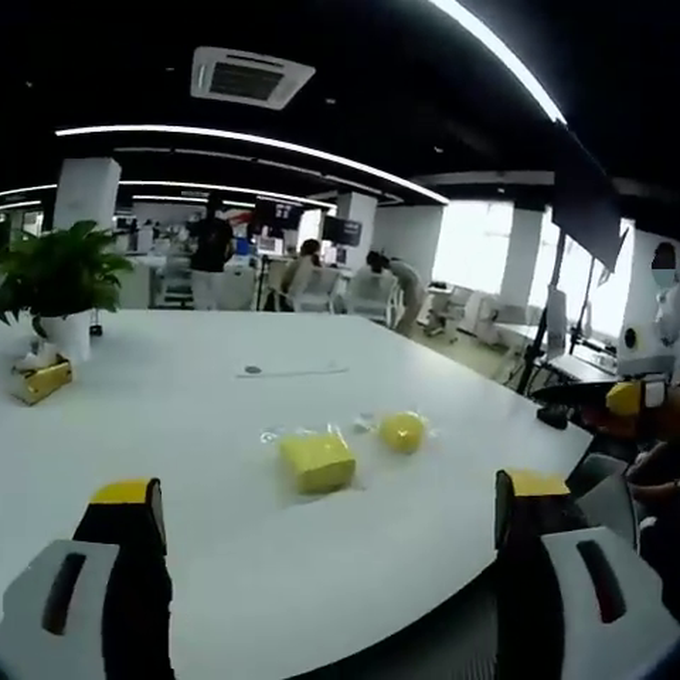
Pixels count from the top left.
Let's figure out how wide the smaller round yellow sample is. [cm] No need to be exact. -> 8 cm
which is deeper the smaller round yellow sample or the yellow silicone block seen at (320, 459) -> The smaller round yellow sample
